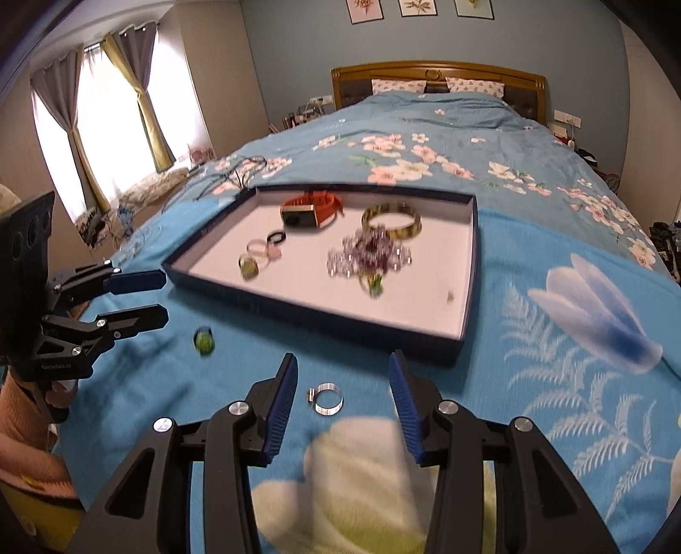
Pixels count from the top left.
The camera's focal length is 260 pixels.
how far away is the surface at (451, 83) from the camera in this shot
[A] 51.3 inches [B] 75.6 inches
[A]
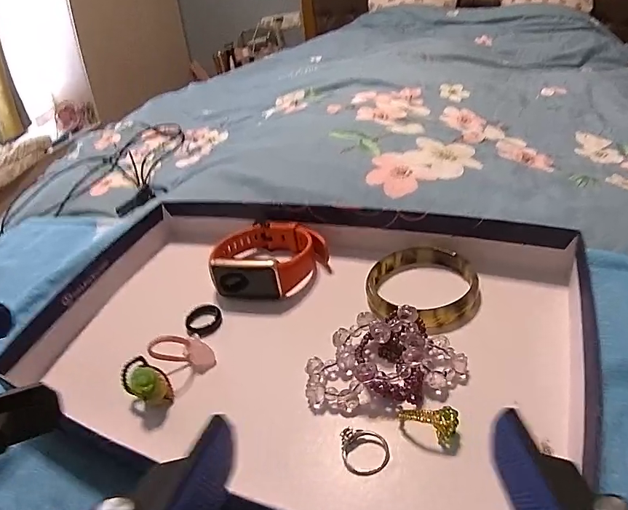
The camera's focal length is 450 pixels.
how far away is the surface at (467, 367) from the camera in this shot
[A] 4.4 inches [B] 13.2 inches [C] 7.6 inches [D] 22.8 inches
[C]
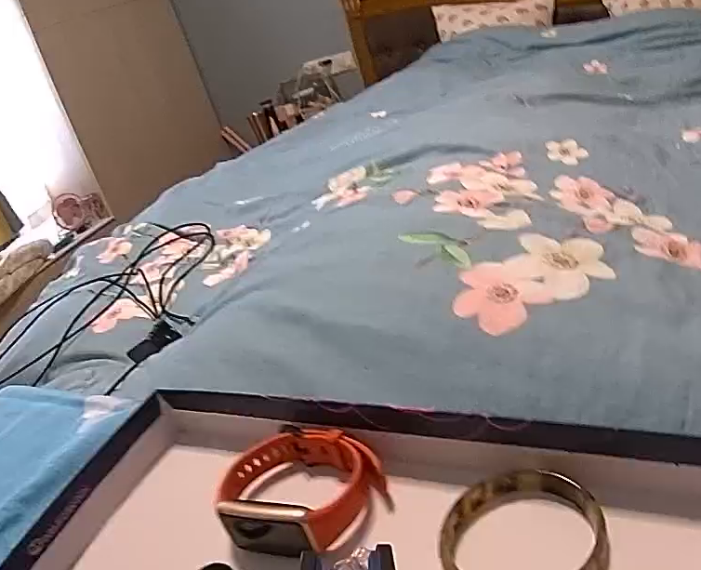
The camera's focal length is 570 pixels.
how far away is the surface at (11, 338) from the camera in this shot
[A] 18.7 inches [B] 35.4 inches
[B]
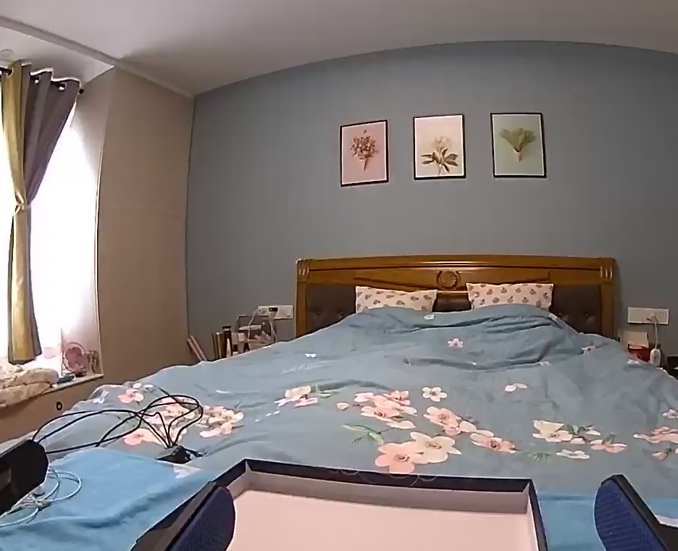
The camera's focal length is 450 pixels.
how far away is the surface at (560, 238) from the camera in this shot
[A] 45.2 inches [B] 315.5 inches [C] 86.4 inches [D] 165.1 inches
[C]
